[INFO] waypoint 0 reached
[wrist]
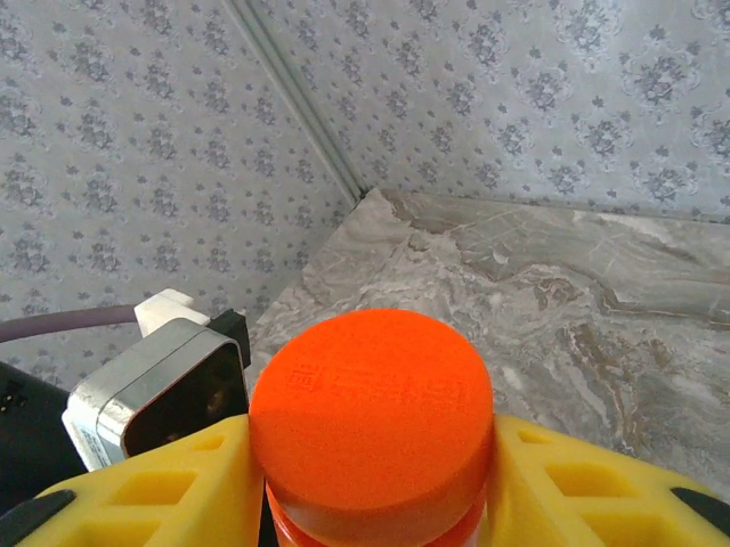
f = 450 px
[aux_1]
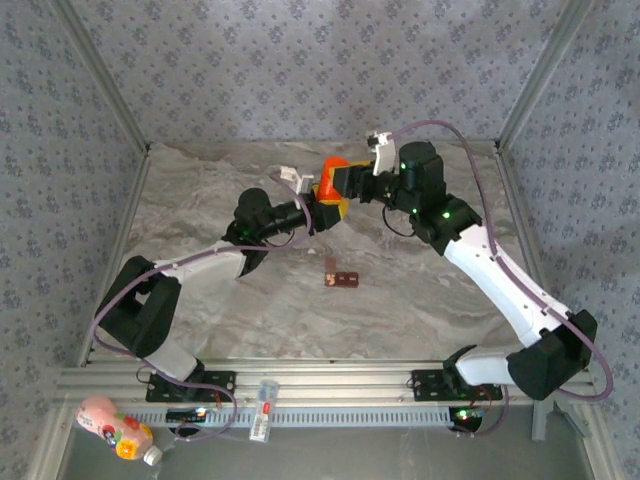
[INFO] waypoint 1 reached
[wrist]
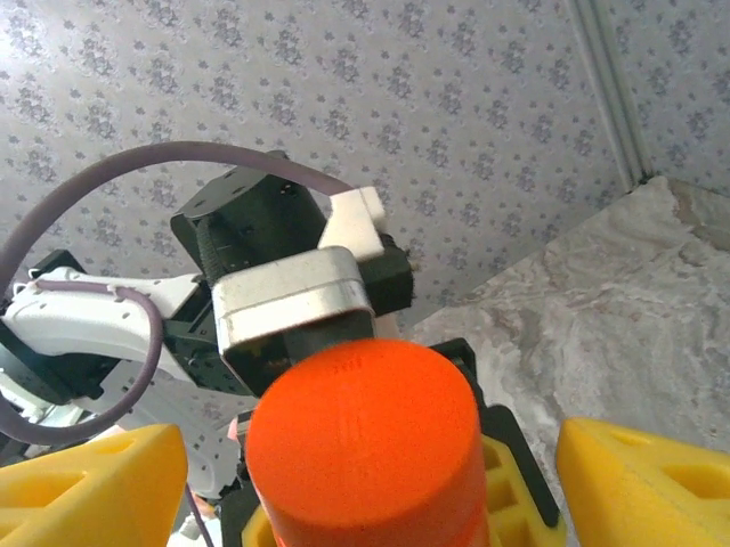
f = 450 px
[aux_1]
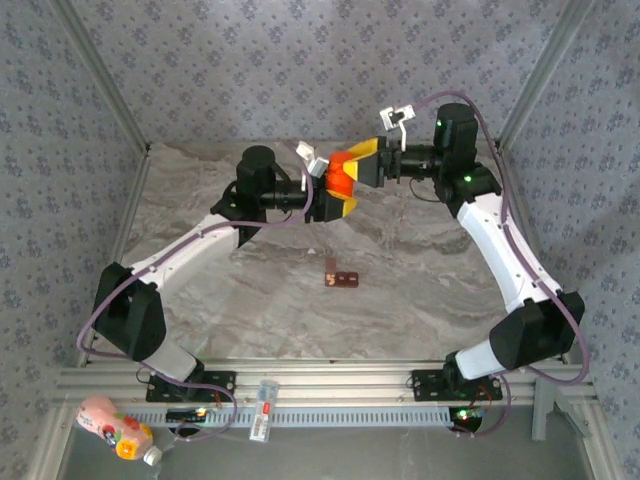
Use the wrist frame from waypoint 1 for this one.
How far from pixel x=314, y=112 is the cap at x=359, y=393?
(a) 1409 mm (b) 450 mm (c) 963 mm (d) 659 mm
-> d
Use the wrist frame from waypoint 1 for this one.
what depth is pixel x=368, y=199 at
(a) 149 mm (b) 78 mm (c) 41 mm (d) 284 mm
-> a
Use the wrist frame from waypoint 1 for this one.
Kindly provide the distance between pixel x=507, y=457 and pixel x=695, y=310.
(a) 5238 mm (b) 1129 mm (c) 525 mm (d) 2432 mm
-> c
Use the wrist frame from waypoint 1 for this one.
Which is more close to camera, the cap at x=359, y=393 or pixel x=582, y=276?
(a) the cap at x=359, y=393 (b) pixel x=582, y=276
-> a
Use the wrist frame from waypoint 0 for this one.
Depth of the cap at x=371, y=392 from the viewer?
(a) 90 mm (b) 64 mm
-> a
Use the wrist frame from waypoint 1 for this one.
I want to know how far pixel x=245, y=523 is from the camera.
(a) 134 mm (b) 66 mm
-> a
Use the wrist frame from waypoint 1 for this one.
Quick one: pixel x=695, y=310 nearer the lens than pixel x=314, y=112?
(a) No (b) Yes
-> b
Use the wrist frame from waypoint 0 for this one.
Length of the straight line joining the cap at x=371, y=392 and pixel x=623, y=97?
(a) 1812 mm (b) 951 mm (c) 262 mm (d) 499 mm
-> d
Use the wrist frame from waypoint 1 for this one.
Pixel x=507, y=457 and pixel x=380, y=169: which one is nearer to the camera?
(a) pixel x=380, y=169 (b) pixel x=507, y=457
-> b
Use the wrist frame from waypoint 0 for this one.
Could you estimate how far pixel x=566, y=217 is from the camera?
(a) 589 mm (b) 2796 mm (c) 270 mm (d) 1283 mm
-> a
